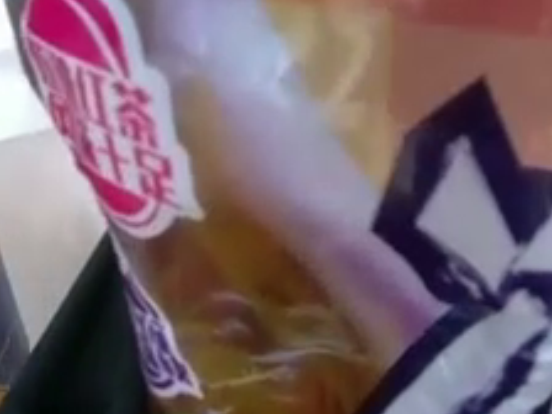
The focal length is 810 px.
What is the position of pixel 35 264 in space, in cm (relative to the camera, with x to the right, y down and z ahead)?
(-6.7, 1.6, 22.8)

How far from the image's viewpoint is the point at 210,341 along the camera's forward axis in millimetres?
66

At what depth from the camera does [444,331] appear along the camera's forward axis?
5.7cm

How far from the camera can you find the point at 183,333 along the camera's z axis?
0.218ft

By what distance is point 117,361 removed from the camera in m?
0.089

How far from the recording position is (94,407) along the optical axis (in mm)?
85

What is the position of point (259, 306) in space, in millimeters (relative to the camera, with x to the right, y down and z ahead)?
(-1, 8, 62)

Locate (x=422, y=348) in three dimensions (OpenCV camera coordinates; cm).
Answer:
(1.1, 1.0, 5.9)

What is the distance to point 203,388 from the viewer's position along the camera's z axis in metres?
0.069

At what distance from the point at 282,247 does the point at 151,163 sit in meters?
0.011

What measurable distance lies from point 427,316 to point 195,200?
1.8 centimetres

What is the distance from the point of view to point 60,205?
24.2cm

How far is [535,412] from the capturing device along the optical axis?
0.202 ft

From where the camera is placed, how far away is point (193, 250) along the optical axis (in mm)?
61
